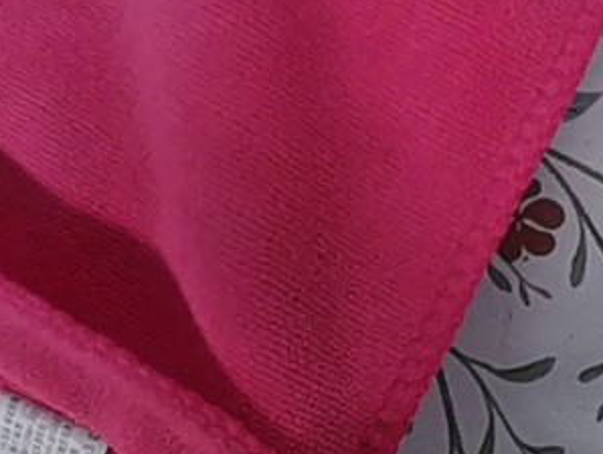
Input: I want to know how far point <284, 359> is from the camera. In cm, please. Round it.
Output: 11 cm.
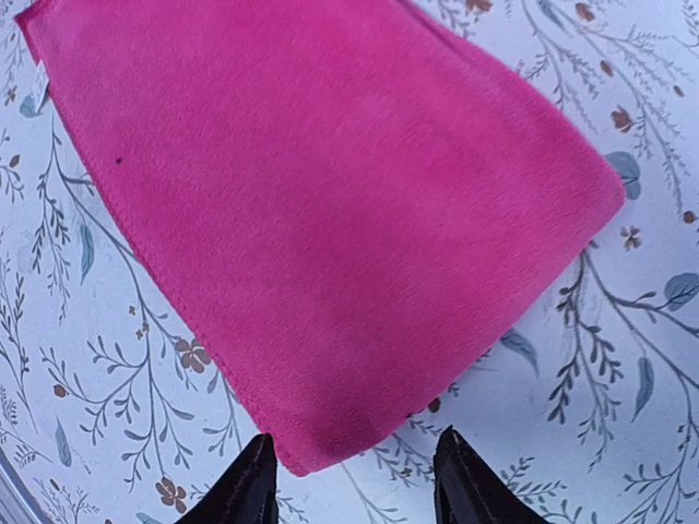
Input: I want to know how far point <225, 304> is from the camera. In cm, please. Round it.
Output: 13 cm.
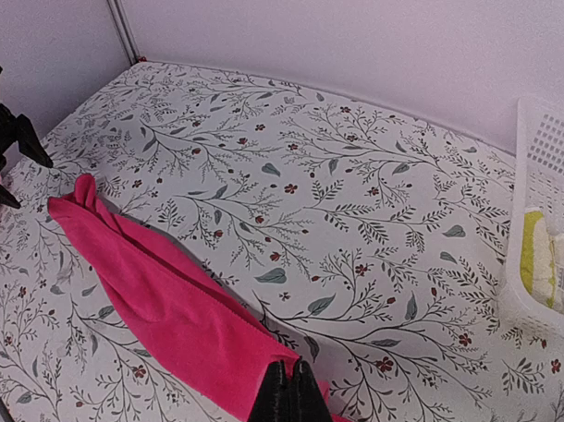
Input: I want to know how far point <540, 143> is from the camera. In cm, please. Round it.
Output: 36 cm.
